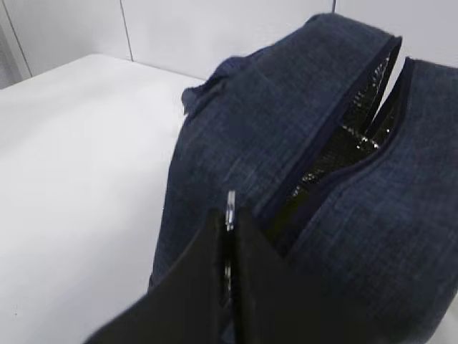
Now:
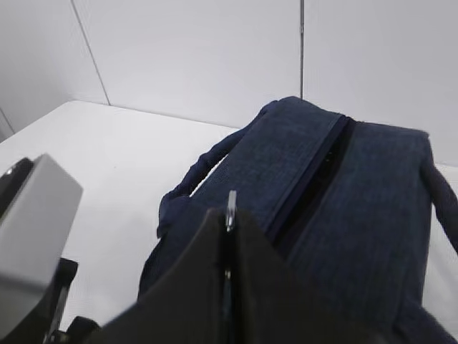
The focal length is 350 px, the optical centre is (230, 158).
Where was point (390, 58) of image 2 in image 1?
[424, 25]
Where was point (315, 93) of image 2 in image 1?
hidden
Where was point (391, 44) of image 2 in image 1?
[427, 11]
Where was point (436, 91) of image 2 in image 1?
out of view
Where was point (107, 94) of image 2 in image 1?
[132, 50]
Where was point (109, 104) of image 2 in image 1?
[132, 59]
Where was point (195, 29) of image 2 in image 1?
out of view
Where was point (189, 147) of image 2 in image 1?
hidden
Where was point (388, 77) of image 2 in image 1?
[420, 46]
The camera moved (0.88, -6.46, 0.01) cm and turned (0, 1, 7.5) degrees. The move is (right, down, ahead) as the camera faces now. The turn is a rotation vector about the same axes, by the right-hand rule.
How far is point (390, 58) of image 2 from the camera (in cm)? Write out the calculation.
In image 1: (424, 25)
Lens distortion: small
With the camera's turn undone = (424, 25) rotated by (0, -1, -7.5) degrees = (397, 3)
Shift in y = 3 − 58 = -55 px
Pixels from centre = 3 − 158 = -155 px
Depth = (focal length × move down − pixels from centre × move ahead) ÷ shift = (350 × (-6.46) − (-155) × 0.01) ÷ (-55) = (-2261 − (-1.55)) ÷ (-55) = -2259.45 ÷ (-55) = 41.1 cm
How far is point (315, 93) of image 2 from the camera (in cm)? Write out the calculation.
In image 1: hidden, so can't triangulate
Depth ≈ 49.1 cm
